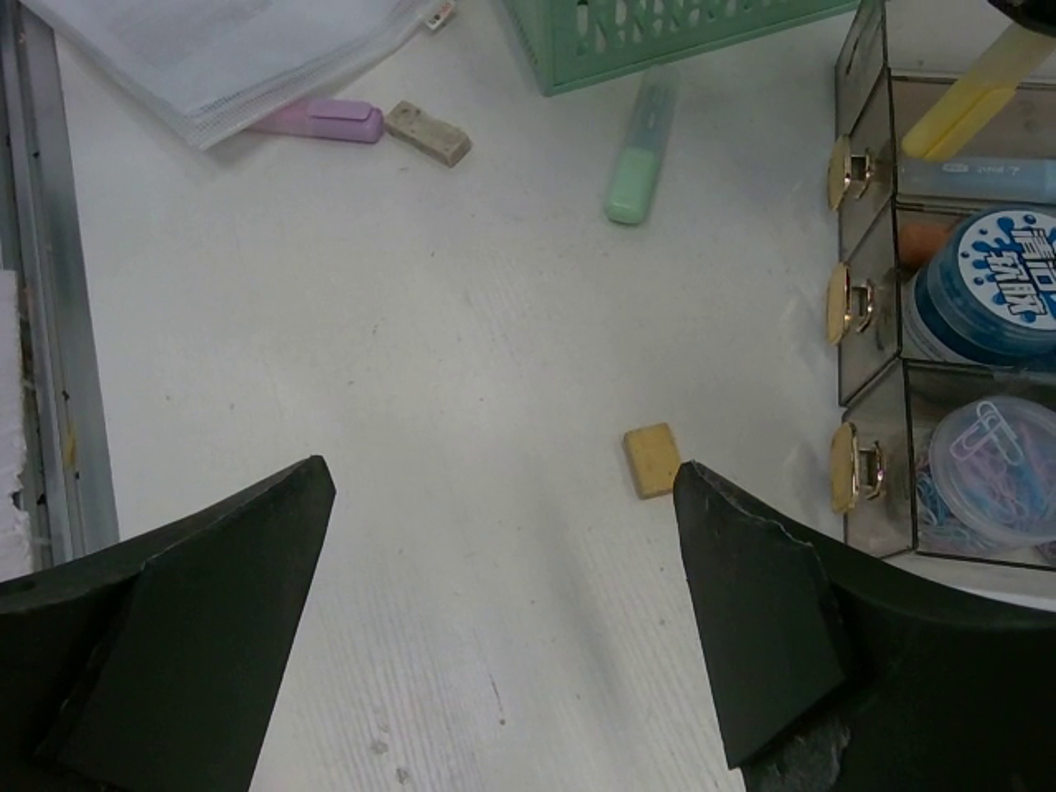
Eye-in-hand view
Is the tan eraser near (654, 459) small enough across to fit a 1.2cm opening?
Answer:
no
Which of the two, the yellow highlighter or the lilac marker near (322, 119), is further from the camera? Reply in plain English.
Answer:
Given the yellow highlighter and the lilac marker near (322, 119), the farther one from the lens is the lilac marker.
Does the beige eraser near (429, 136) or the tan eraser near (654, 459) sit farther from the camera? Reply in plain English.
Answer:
As for the beige eraser near (429, 136) and the tan eraser near (654, 459), the farther away is the beige eraser.
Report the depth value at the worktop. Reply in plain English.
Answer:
Relative to the camera, the worktop sits at a depth of 36cm.
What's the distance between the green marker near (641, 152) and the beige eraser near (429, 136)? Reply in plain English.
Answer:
As the crow flies, the green marker near (641, 152) to the beige eraser near (429, 136) is 13cm.
